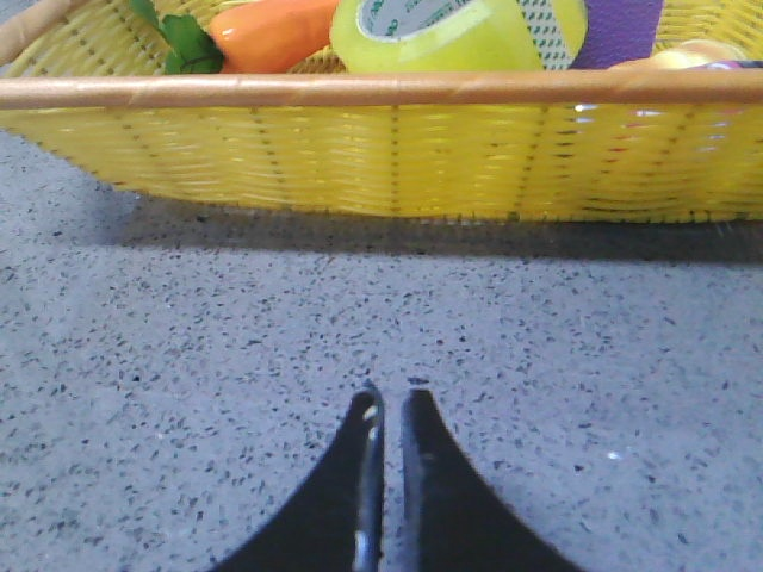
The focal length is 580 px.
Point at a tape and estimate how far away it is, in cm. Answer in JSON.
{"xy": [447, 29], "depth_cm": 23.4}
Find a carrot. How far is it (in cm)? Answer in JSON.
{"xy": [268, 29], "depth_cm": 32.9}
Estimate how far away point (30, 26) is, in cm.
25.1
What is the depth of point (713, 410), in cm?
17.1
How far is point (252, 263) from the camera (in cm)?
22.7
